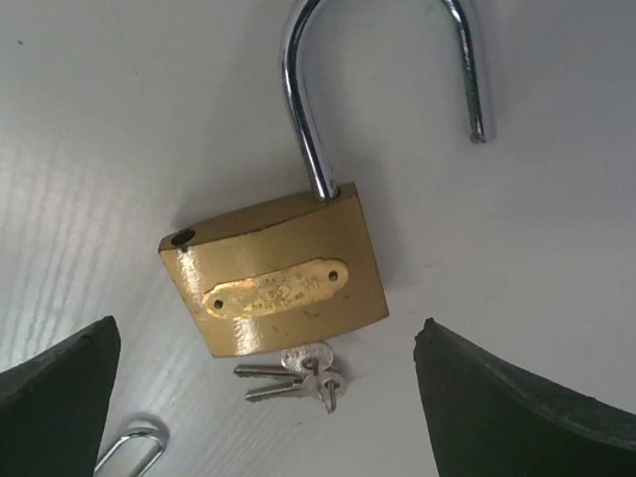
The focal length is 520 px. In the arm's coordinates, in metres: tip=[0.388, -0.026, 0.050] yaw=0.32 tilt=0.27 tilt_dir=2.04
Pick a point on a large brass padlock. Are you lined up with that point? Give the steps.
Large brass padlock: pixel (275, 283)
Spot straight below the gripper: (270, 278)
Gap right in the image ≈ 0.001 m
Gap up in the image ≈ -0.003 m
Image right, in the arm's axes = (cos(yaw), sin(yaw)) = (cos(0.32), sin(0.32)) = (0.949, 0.315)
Image up, in the arm's axes = (-sin(yaw), cos(yaw)) = (-0.315, 0.949)
Move = gap right × image right + gap up × image up = 0.001 × (0.949, 0.315) + (-0.003) × (-0.315, 0.949) = (0.002, -0.003) m
New position = tip + move = (0.388, -0.026) + (0.002, -0.003) = (0.390, -0.029) m
Length of the move = √(0.002² + (-0.003)²) = 0.004 m
Lined up (within 0.02 m)? 0.004 < 0.02, so yes
